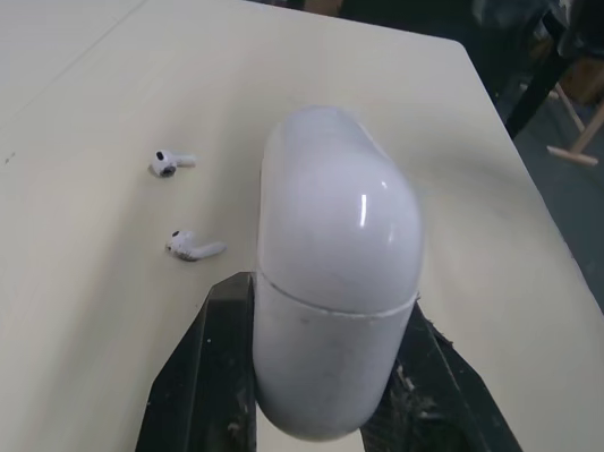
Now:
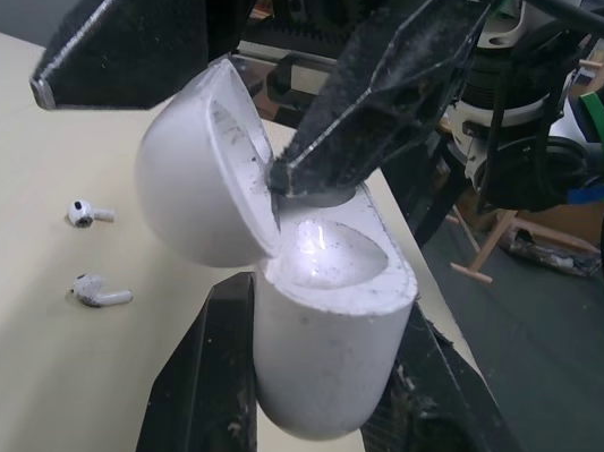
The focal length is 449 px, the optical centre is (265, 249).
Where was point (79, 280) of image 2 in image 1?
[175, 237]
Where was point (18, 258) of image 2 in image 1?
[113, 217]
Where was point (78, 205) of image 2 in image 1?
[160, 155]
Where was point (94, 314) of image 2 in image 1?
[191, 268]
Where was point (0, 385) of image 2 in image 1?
[120, 346]
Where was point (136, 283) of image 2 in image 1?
[226, 231]
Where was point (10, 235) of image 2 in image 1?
[102, 193]
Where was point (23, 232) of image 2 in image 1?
[112, 189]
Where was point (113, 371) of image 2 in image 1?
hidden
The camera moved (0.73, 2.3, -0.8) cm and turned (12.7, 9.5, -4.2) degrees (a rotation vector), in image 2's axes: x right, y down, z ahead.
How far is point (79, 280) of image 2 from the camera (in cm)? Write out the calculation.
Same point in image 1: (175, 237)
Lens distortion: small
With the camera's turn undone = (175, 237) rotated by (-12.7, -9.5, 4.2) degrees = (89, 330)
Disparity in y = 330 - 280 = 50 px
Pixels from centre = 330 - 249 = 81 px
Depth = (focal length · move down - pixels from centre · move ahead) / disparity = (449 · 2.3 - 81 · (-0.8)) / 50 = (1032.7 - (-64.8)) / 50 = 1097.5 / 50 = 21.9 cm
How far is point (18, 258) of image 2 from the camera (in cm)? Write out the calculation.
Same point in image 1: (113, 217)
Lens distortion: small
With the camera's turn undone = (113, 217) rotated by (-12.7, -9.5, 4.2) degrees = (22, 304)
Disparity in y = 304 - 258 = 46 px
Pixels from centre = 304 - 249 = 55 px
Depth = (focal length · move down - pixels from centre · move ahead) / disparity = (449 · 2.3 - 55 · (-0.8)) / 46 = (1032.7 - (-44)) / 46 = 1076.7 / 46 = 23.4 cm
